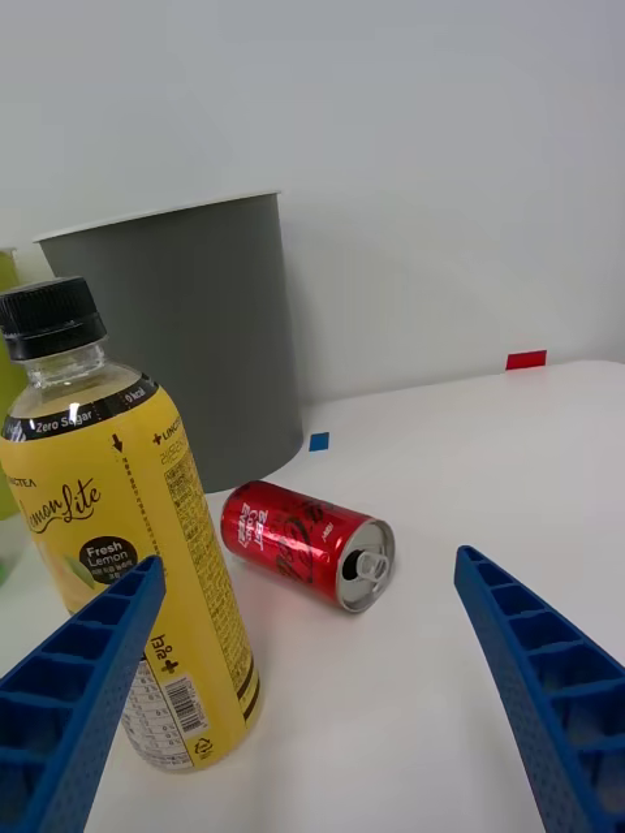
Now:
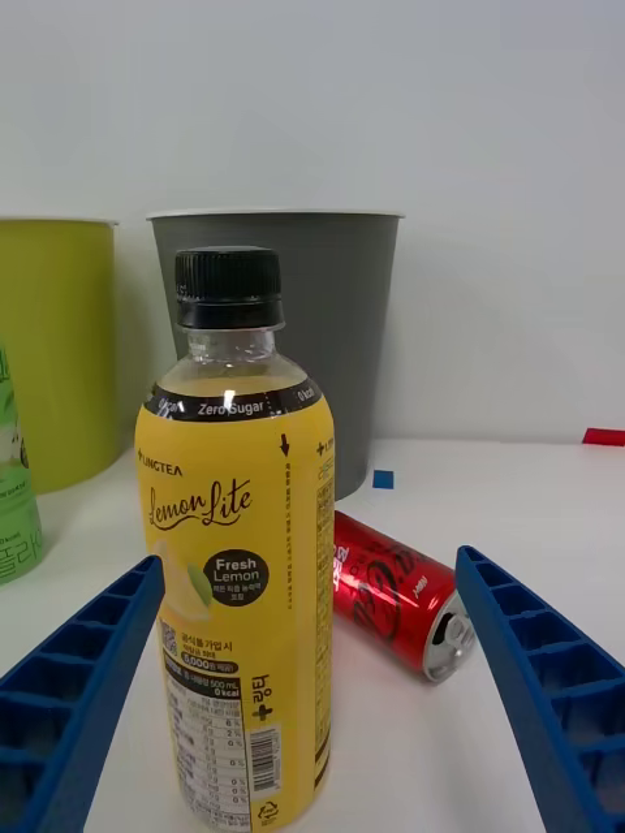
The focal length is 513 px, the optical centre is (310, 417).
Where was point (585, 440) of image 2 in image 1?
[507, 367]
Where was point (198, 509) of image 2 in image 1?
[58, 510]
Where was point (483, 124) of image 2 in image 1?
[346, 83]
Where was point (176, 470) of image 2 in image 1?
[30, 482]
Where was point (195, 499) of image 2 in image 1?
[53, 502]
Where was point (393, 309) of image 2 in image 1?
[302, 278]
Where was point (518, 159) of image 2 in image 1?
[387, 111]
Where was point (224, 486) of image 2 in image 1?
[72, 487]
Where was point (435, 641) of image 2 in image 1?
[347, 576]
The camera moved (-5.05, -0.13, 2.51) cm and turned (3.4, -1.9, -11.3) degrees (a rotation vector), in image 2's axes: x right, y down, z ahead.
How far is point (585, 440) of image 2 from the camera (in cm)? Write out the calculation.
In image 1: (507, 367)
Lens distortion: small
Corrected for the turn = (507, 367) rotated by (-3.4, 1.9, 11.3) degrees = (529, 439)
Shift in x = 529 - 585 = -56 px
Pixels from centre = 529 - 310 = 219 px
Depth = (focal length × move right - pixels from centre × move ahead) / shift = (513 × (-5.05) - 219 × 2.51) / (-56) = (-2590.65 - 549.69) / (-56) = -3140.34 / (-56) = 56.1 cm
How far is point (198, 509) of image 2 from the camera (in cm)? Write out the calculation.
In image 1: (58, 510)
Lens distortion: small
Corrected for the turn = (58, 510) rotated by (-3.4, 1.9, 11.3) degrees = (60, 490)
Shift in x = 60 - 198 = -138 px
Pixels from centre = 60 - 310 = -250 px
Depth = (focal length × move right - pixels from centre × move ahead) / shift = (513 × (-5.05) - (-250) × 2.51) / (-138) = (-2590.65 - (-627.5)) / (-138) = -1963.15 / (-138) = 14.2 cm
